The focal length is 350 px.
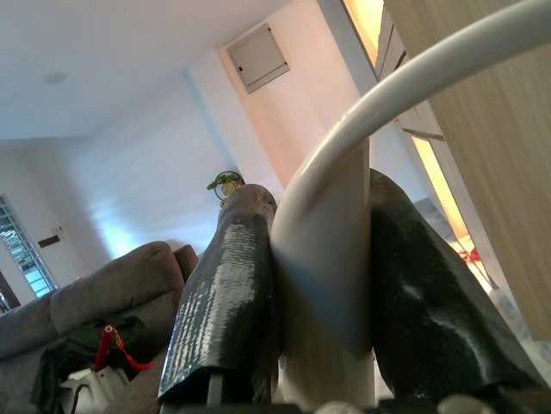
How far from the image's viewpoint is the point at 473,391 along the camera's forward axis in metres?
0.069

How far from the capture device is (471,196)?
1.057m

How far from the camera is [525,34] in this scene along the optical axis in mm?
69

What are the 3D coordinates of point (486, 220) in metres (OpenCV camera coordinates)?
(0.650, 0.055, 1.066)

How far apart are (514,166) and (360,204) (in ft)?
3.822

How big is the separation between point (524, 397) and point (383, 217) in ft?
0.139

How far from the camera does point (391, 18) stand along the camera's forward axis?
1.084 m

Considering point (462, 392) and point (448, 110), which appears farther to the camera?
point (448, 110)

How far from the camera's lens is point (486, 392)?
2.66 inches

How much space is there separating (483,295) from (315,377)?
0.121 ft

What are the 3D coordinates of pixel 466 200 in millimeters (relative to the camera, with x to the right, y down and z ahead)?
(634, -6, 1153)

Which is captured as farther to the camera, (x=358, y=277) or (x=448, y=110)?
(x=448, y=110)

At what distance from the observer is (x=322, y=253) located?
62 mm

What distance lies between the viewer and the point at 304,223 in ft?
0.200

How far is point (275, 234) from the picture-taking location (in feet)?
0.214

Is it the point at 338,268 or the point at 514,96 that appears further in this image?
the point at 514,96

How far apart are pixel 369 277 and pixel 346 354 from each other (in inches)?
0.70

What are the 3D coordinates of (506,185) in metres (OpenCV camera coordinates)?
(0.682, -0.049, 1.024)

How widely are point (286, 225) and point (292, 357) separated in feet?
0.097

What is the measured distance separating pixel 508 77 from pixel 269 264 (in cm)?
116.1

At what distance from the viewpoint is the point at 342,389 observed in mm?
74
